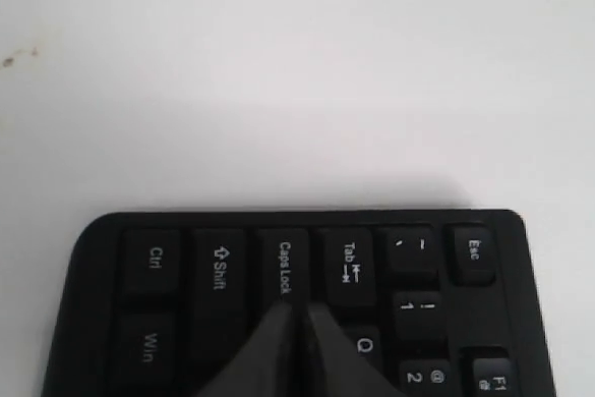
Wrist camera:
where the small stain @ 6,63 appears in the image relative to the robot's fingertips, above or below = above
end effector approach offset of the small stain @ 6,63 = 3.6in
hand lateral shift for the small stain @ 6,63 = left by 4.1in
